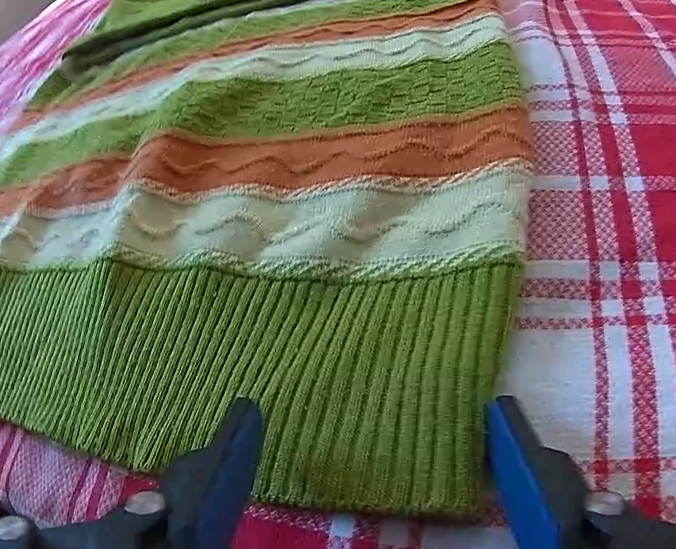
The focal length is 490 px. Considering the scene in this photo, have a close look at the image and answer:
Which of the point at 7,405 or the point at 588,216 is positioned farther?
the point at 7,405

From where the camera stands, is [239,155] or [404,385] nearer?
[404,385]

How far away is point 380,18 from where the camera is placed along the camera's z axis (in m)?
0.270

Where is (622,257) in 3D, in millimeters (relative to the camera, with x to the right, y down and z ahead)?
(91, -6, 138)

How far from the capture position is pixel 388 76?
22.0 centimetres

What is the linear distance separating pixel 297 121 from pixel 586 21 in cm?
18.3

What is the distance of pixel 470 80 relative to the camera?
20.1 centimetres

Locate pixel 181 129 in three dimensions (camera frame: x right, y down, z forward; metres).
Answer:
(-0.077, -0.070, 0.222)

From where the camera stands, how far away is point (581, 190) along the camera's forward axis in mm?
159

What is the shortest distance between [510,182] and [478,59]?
86mm

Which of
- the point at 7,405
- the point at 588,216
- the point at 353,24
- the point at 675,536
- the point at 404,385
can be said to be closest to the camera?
the point at 675,536

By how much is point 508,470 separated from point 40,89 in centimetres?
48.8

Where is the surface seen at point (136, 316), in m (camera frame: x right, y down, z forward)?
(-0.076, 0.015, 0.172)

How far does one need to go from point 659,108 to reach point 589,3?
5.17 inches

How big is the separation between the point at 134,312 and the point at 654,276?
0.182m

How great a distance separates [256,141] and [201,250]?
0.206ft

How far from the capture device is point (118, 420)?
15.0 centimetres

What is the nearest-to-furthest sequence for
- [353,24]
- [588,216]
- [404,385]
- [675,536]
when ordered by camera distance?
[675,536]
[404,385]
[588,216]
[353,24]

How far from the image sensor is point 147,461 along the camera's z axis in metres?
0.139

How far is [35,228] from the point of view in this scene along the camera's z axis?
228 millimetres

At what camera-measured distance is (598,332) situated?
4.94 inches

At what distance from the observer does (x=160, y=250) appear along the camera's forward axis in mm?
185
